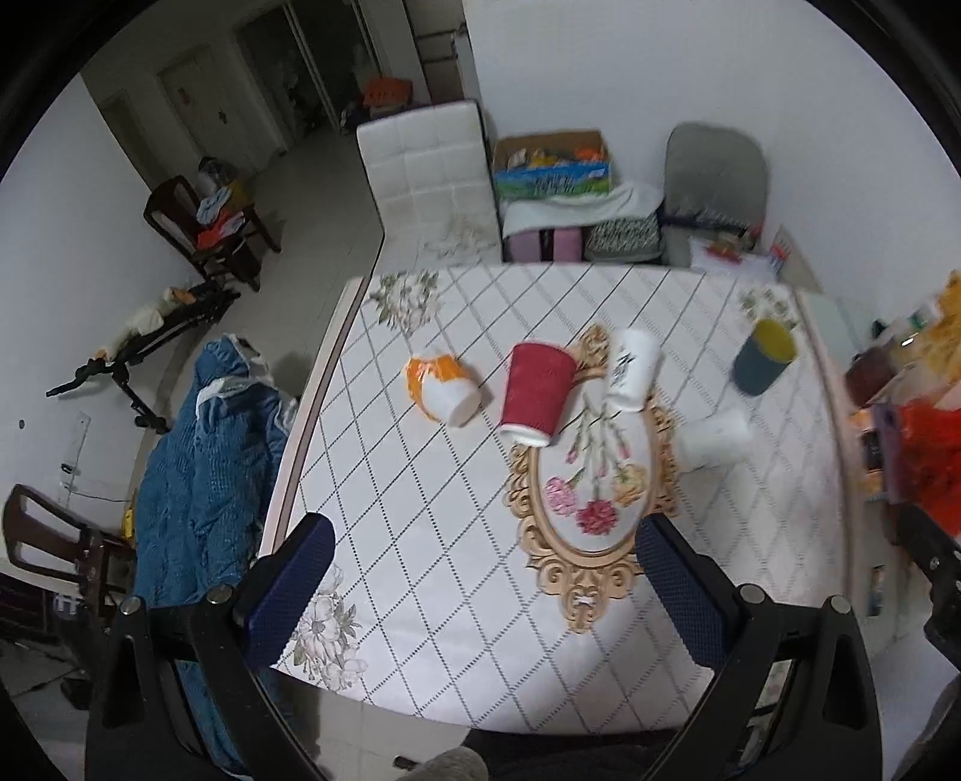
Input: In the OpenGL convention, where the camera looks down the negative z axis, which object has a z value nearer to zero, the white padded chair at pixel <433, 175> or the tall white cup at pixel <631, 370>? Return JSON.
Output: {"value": "the tall white cup"}
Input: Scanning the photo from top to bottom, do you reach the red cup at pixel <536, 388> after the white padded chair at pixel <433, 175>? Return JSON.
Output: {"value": "yes"}
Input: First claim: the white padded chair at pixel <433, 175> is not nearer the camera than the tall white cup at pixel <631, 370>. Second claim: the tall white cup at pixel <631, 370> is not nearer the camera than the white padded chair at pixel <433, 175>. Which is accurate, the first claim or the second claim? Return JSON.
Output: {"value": "the first claim"}
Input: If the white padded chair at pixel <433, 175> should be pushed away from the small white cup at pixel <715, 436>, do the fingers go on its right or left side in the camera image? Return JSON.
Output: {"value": "right"}
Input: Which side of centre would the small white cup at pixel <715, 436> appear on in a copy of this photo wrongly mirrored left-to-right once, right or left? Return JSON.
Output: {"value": "left"}
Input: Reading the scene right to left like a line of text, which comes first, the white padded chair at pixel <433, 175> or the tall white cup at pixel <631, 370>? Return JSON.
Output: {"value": "the tall white cup"}
